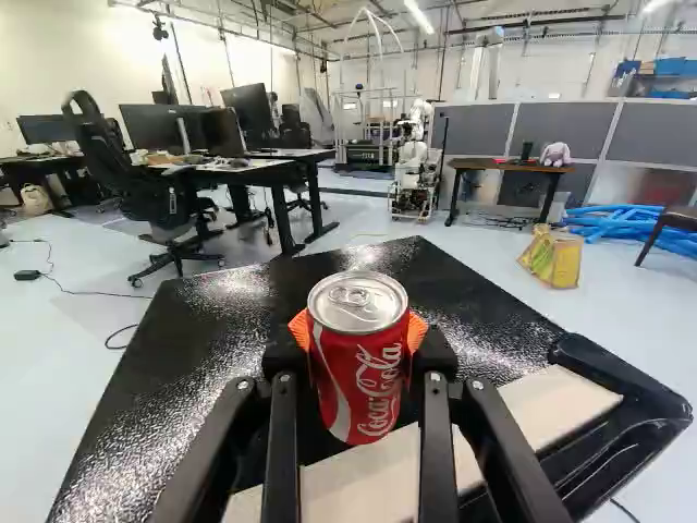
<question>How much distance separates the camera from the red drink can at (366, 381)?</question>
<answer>Around 0.13 meters.</answer>
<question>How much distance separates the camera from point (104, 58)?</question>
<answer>Around 3.92 meters.</answer>
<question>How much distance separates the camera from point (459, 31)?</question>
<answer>Around 5.65 meters.</answer>
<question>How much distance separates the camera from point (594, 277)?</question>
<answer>Around 1.89 meters.</answer>
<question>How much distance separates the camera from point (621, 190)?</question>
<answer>Around 2.61 meters.</answer>
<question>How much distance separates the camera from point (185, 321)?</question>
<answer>Around 0.33 meters.</answer>
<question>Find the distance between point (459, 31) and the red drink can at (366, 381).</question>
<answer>Around 8.07 meters.</answer>
